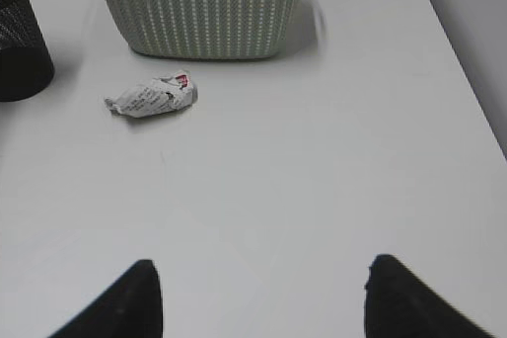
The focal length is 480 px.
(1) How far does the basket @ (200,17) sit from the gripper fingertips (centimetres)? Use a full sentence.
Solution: The gap between the jaw tips and the basket @ (200,17) is about 40.1 cm.
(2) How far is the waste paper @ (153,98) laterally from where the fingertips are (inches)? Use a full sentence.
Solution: In the left-right direction, the waste paper @ (153,98) is displaced from the claw by 3.9 in left.
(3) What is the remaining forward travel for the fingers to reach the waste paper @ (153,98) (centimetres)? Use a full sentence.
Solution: Looking down the gripper's axis, the fingertips are behind the waste paper @ (153,98) by 34.6 cm.
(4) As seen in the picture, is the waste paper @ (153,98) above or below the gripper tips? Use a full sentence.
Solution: In the picture, the waste paper @ (153,98) is above the gripper tips.
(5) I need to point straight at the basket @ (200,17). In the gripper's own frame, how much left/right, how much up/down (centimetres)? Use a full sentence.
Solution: The alignment correction needed for the basket @ (200,17) in the gripper frame is 5.6 cm left and 3.6 cm up.
